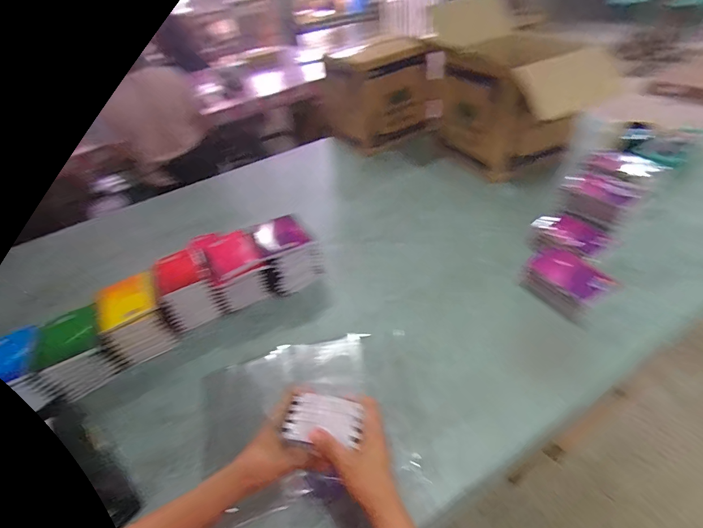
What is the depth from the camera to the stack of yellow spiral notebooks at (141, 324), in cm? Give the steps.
Opposite edges: (117, 282), (149, 360)
True span parallel to the image plane ≈ 17.6 cm
Apparent span = √((149 - 117)² + (360 - 282)²) = 84 px
Focal length ≈ 350 px
Distance from the camera = focal length × true span / apparent span = 350 × 17.6 / 84 = 73.3 cm
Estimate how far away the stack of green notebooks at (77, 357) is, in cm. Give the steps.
Opposite edges: (31, 370), (101, 339)
True span parallel to the image plane ≈ 15.1 cm
Apparent span = √((101 - 31)² + (370 - 339)²) = 77 px
Distance from the camera = focal length × true span / apparent span = 350 × 15.1 / 77 = 68.6 cm
